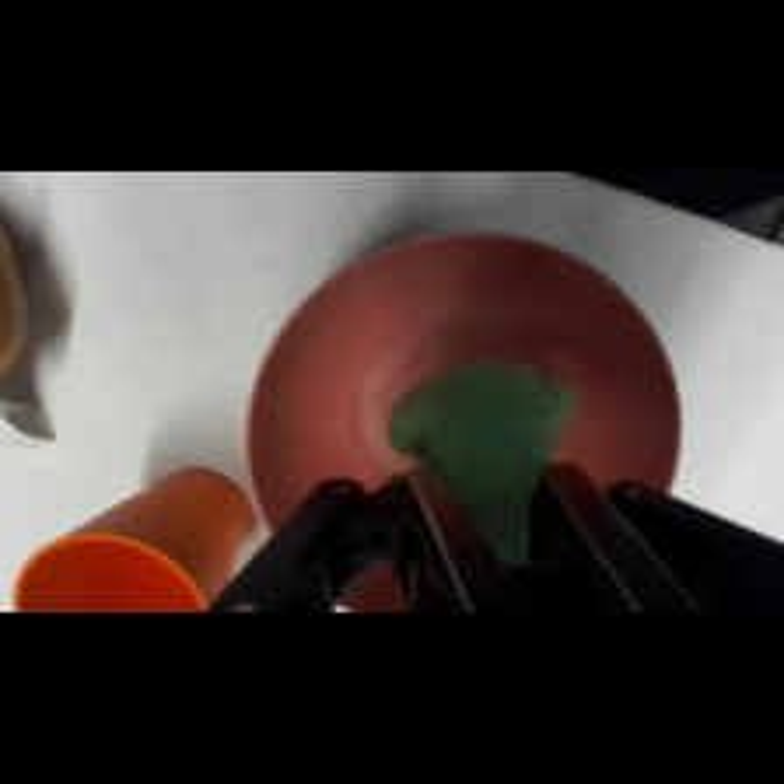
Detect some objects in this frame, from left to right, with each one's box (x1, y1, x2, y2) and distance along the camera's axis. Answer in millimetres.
- brown object: [0, 231, 28, 374], 186 mm
- orange cup: [14, 469, 252, 612], 168 mm
- red bowl: [248, 234, 679, 528], 206 mm

